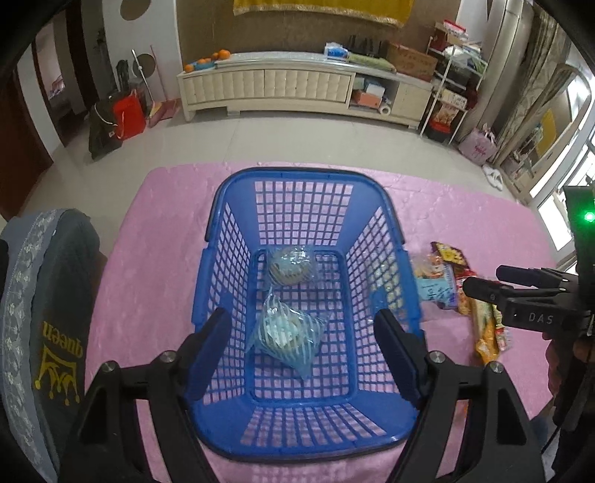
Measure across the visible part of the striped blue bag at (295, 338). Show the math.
True size: about 7.8 cm
Edge pixels: (257, 317), (318, 351)
Size in pixels = sqrt((318 - 257)^2 + (351 - 317)^2) = 70 px
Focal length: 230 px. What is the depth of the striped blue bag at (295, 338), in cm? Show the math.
Depth = focal length * true size / size in pixels = 230 * 7.8 / 70 = 25.6 cm
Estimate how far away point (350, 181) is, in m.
0.24
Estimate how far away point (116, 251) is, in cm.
30.0
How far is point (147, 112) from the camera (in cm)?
124.0
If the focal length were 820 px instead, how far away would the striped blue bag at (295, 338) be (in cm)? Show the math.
Depth = focal length * true size / size in pixels = 820 * 7.8 / 70 = 91.4 cm
